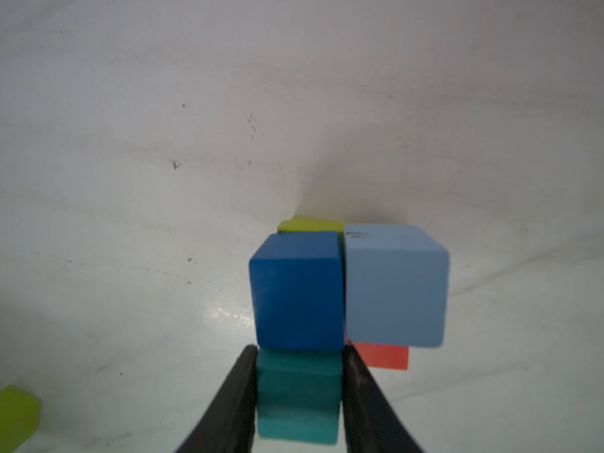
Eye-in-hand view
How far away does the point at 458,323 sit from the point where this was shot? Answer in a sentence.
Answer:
The range from the camera to the point at 458,323 is 5.5 in.
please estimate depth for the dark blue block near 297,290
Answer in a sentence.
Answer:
The dark blue block near 297,290 lies at roughly 3.2 in from the camera.
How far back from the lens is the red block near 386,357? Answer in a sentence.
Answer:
The scene depth at the red block near 386,357 is 4.6 in.
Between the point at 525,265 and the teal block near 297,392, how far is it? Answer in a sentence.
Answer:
distance from the teal block near 297,392 to the point at 525,265 is roughly 4.9 in
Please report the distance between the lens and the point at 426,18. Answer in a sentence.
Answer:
The camera is separated from the point at 426,18 by 4.4 in.
